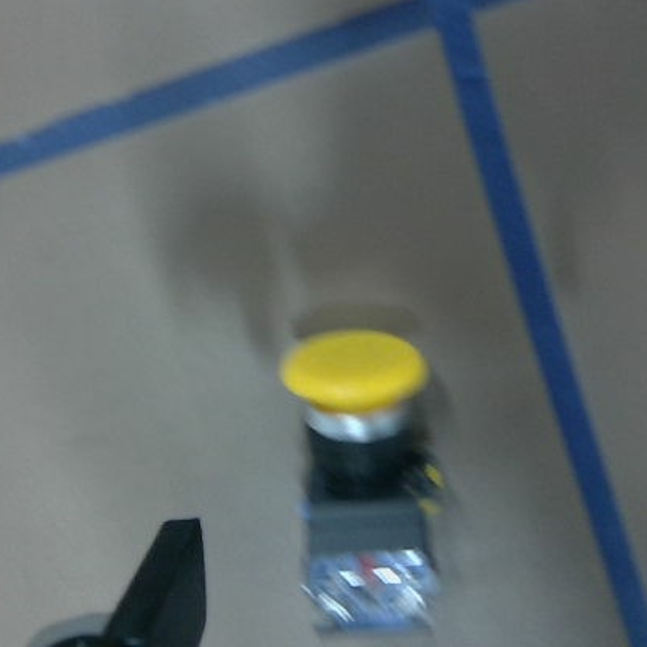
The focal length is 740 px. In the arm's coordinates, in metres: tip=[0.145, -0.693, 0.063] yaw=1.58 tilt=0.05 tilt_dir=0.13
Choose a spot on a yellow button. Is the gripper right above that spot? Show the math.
Yellow button: at (348, 372)
Spot straight below the gripper: (410, 450)
Error right in the picture: about -0.016 m
Error up in the picture: about 0.023 m
Picture right, in the arm's axes = (cos(yaw), sin(yaw)) = (cos(1.58), sin(1.58)) = (-0.009, 1.000)
Picture up, in the arm's axes = (-sin(yaw), cos(yaw)) = (-1.000, -0.009)
Move = error right * picture right + error up * picture up = -0.016 * (-0.009, 1.000) + 0.023 * (-1.000, -0.009) = (-0.023, -0.016) m
New position = tip + move = (0.145, -0.693) + (-0.023, -0.016) = (0.122, -0.709) m
Distance to move = sqrt((-0.023)^2 + (-0.016)^2) = 0.028 m
Lined up (within 0.02 m)? 0.028 >= 0.02, so no
